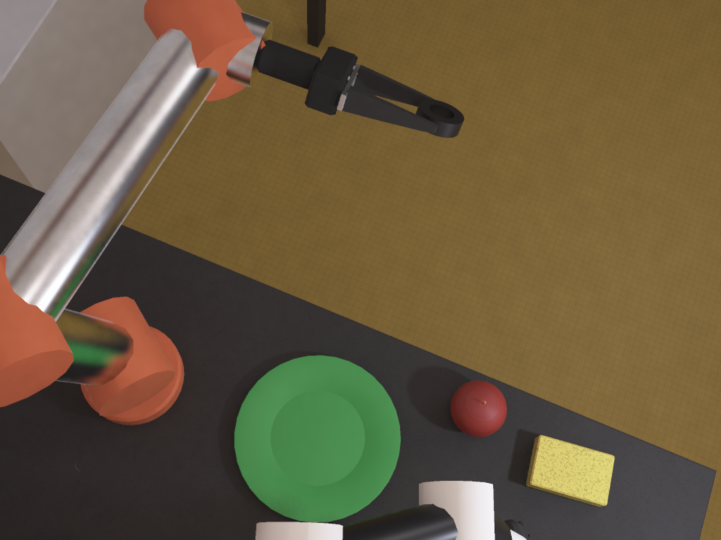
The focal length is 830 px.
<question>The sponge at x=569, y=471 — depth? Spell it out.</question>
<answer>One hundred thirteen centimetres</answer>
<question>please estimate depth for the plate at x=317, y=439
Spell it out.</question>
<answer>One hundred sixteen centimetres</answer>
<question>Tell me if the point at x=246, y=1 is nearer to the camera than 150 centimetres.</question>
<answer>No</answer>
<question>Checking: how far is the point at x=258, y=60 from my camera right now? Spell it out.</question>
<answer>Ninety-eight centimetres</answer>
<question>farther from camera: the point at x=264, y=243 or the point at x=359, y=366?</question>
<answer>The point at x=264, y=243</answer>
